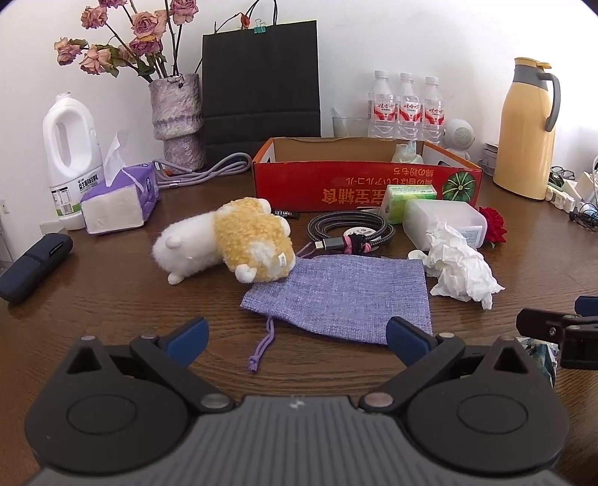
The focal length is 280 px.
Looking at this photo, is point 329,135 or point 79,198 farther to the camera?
point 329,135

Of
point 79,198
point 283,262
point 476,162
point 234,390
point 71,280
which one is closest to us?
point 234,390

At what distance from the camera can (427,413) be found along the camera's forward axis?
0.051 m

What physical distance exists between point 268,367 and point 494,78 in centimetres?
83.4

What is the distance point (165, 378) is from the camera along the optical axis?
0.213 feet

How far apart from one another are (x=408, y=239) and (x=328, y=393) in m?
0.212

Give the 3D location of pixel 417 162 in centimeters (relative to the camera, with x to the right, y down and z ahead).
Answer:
(22.2, -16.4, 46.8)

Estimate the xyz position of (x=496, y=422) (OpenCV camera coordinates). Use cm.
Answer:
(4.4, 3.8, 4.1)

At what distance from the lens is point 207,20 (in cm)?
49.4

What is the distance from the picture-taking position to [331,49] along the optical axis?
20.90 inches

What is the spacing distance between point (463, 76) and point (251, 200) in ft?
2.192

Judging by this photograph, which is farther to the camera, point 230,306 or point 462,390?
point 230,306

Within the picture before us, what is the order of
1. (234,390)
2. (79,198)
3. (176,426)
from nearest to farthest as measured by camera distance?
(176,426) → (234,390) → (79,198)

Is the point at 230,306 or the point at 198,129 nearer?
the point at 230,306

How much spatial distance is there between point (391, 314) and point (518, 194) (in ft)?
1.663

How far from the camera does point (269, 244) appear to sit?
206mm

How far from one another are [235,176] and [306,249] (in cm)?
32.9

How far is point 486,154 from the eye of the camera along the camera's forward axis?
1.927 feet

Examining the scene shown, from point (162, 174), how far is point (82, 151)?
9.32 inches

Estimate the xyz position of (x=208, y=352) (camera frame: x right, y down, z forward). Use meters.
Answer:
(-0.062, 0.071, 0.179)

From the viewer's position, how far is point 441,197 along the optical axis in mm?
354

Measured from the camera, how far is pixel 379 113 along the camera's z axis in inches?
21.93

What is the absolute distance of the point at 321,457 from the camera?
0.137 feet
